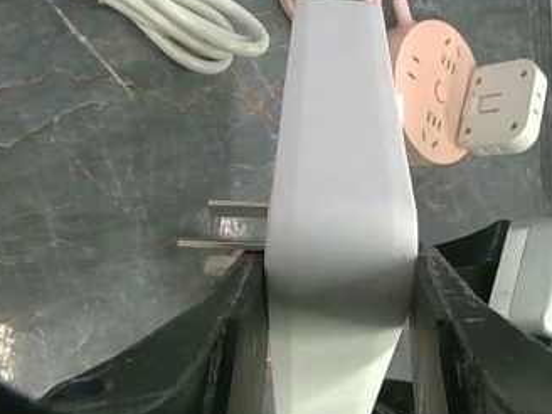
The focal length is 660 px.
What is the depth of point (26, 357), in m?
0.28
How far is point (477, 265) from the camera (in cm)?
28.0
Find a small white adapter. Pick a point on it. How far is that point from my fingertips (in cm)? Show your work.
Where the fingertips would meet: at (340, 253), depth ~ 14.9 cm
Small white adapter: at (509, 91), depth ~ 44.7 cm
Ahead = object depth - fingertip depth = 44.7 - 14.9 = 29.8 cm
Right of the fingertips ~ 11.1 cm
Down from the fingertips ~ -7.2 cm
Straight-line distance = sqrt(ahead**2 + right**2 + down**2) = sqrt(29.8**2 + 11.1**2 + (-7.2)**2) = 32.6 cm
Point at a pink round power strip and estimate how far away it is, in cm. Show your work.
Position in the image: (433, 59)
Opposite edges: (427, 20), (448, 163)
Apparent size = sqrt((448 - 427)**2 + (163 - 20)**2) = 145 px
Real size ~ 9.9 cm
Distance = focal length * real size / apparent size = 660 * 9.9 / 145 = 45.1 cm
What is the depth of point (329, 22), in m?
0.20
